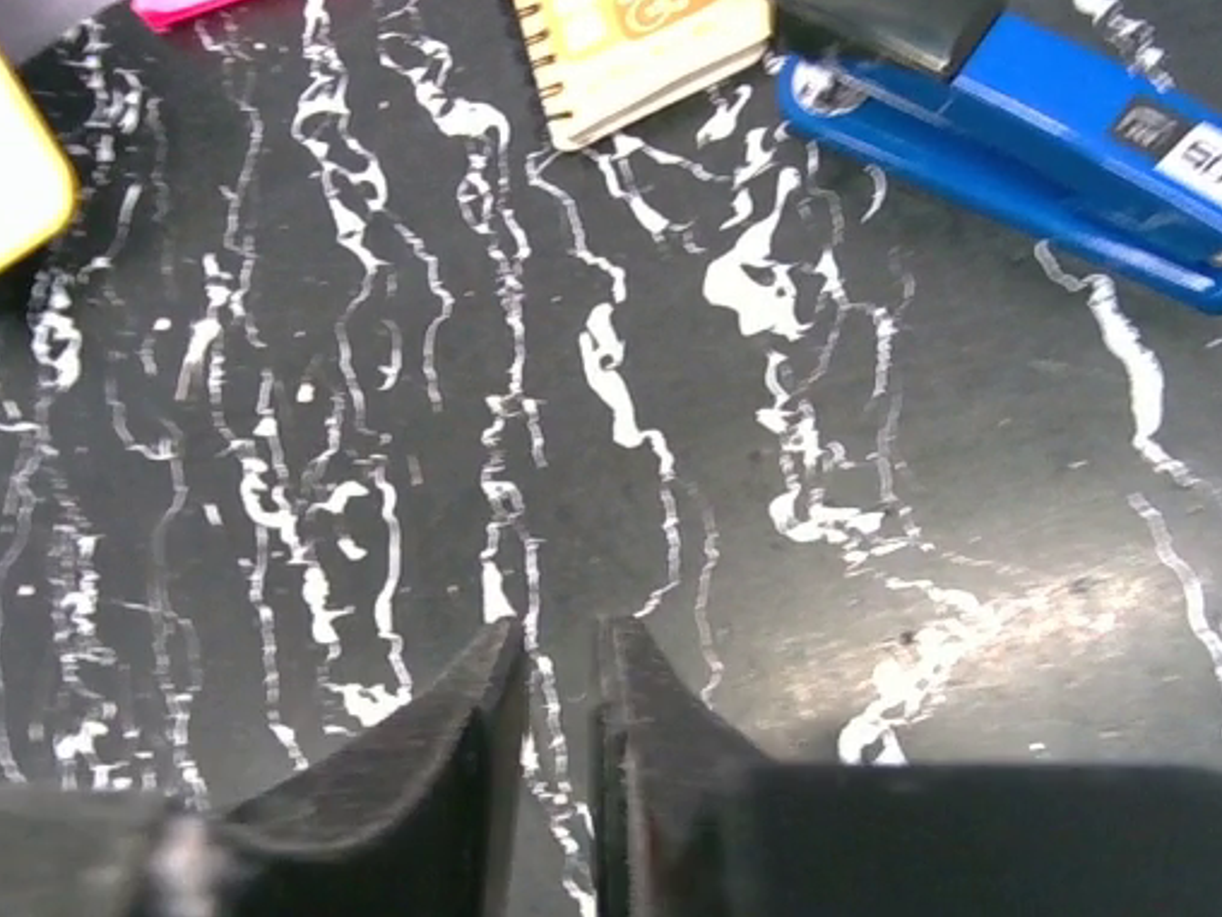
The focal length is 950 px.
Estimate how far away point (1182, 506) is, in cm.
24.0
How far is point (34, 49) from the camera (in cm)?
47.6
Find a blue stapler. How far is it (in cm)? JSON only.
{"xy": [912, 73], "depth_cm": 24.3}
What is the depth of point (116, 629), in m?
0.370
